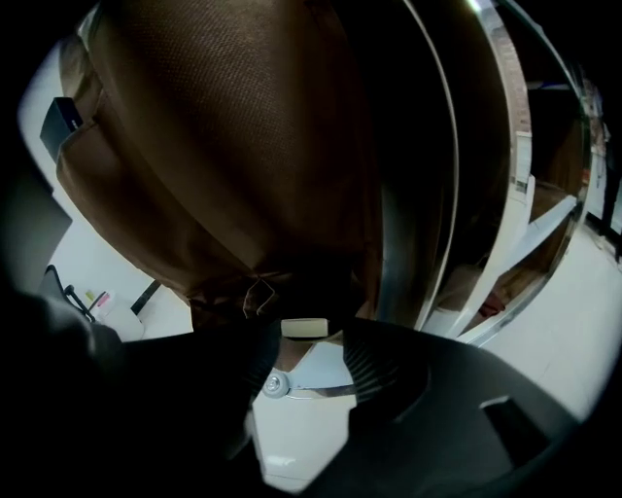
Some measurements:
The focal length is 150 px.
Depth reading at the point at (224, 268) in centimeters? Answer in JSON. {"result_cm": 11.8}
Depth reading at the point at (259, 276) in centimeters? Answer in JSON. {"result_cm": 12.9}
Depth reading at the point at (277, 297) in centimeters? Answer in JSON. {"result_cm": 12.2}
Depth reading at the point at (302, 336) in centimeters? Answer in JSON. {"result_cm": 9.1}
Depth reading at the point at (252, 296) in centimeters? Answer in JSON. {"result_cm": 13.3}
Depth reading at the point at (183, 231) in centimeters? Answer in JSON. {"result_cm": 8.2}
